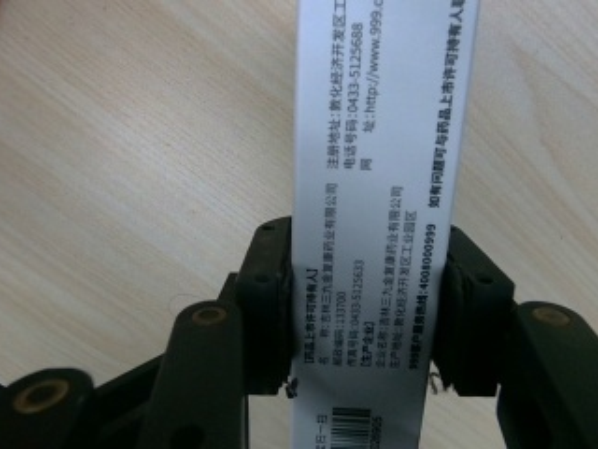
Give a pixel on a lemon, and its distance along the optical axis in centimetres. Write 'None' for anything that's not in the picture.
None
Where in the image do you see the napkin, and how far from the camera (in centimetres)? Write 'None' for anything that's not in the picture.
None
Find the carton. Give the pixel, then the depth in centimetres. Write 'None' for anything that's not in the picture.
(x=382, y=188), 7.4 cm
